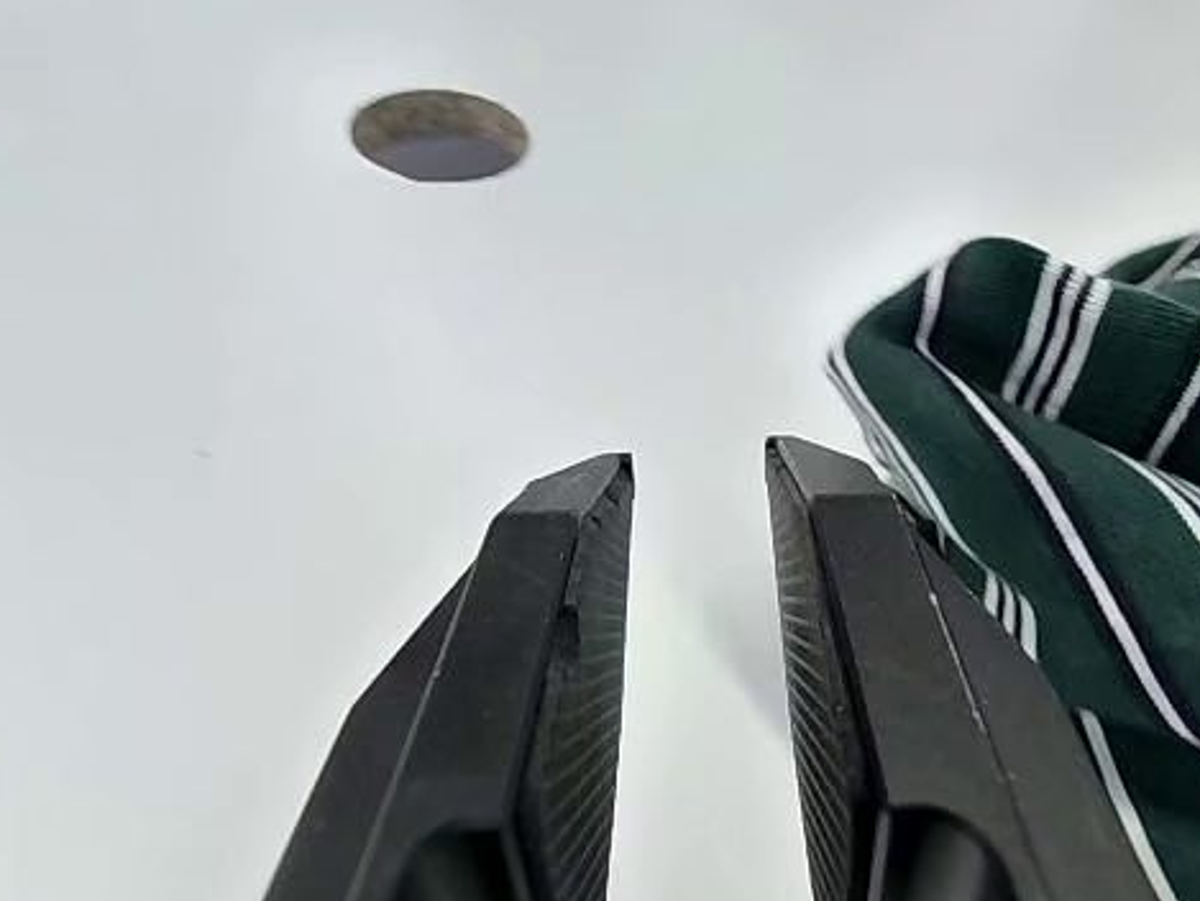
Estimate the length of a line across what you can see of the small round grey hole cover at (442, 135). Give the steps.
Actual size ≈ 6.3 cm
Edge pixels: (351, 135), (528, 135)
Size in pixels = 528 − 351 = 177 px
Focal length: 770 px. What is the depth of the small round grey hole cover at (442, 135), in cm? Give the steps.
Distance from the camera = focal length × actual size ÷ size in pixels = 770 × 6.3 ÷ 177 = 27.4 cm
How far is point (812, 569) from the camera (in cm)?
7.0
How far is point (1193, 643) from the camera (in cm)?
10.6
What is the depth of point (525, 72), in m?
0.315
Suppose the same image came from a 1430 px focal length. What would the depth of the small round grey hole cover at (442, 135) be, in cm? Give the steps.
Distance from the camera = focal length × actual size ÷ size in pixels = 1430 × 6.3 ÷ 177 = 50.9 cm
